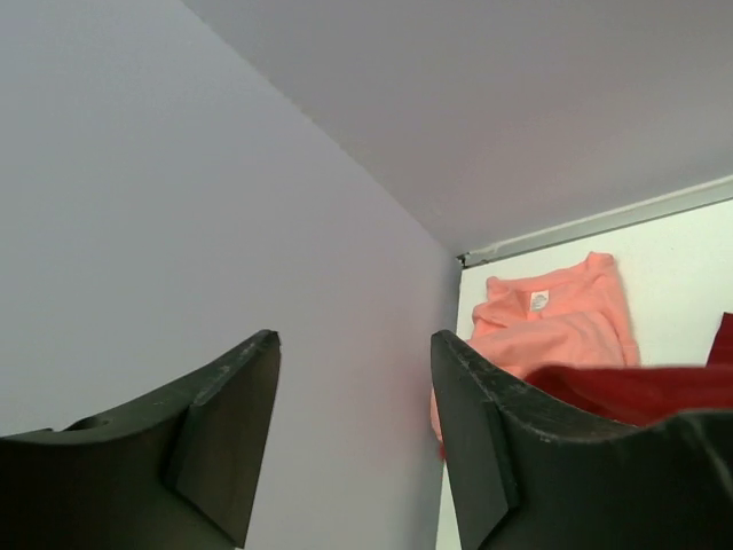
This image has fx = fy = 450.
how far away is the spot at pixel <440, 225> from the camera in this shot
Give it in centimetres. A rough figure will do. 73
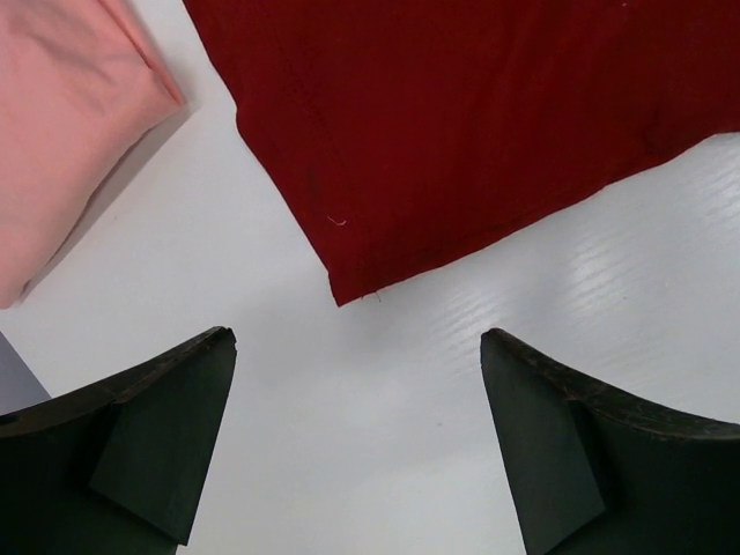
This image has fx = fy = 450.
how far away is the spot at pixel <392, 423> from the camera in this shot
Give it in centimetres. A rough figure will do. 25
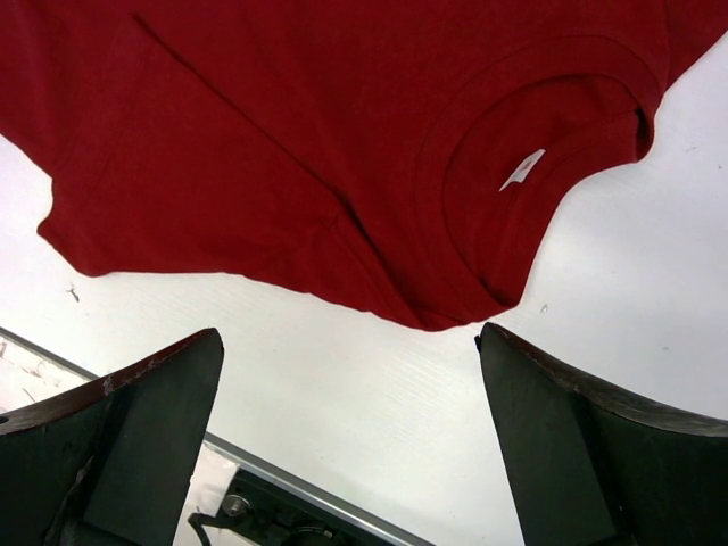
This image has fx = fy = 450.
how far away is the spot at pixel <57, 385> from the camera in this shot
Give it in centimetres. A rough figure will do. 41
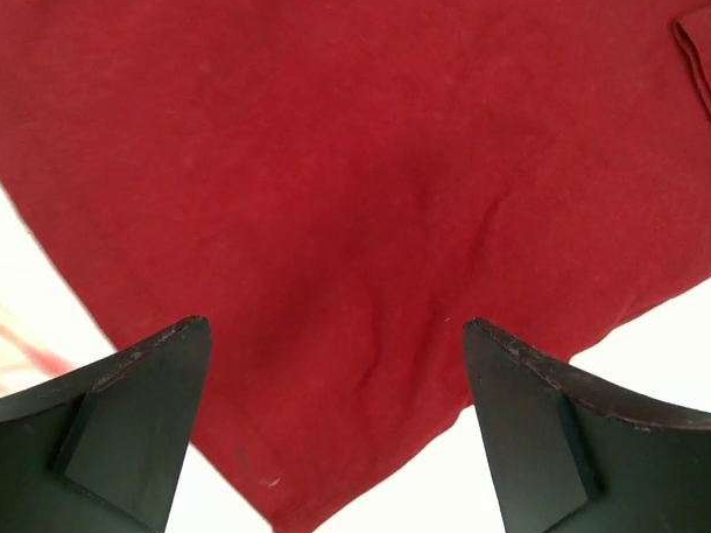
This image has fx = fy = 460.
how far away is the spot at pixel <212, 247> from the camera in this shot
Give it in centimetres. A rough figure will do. 25
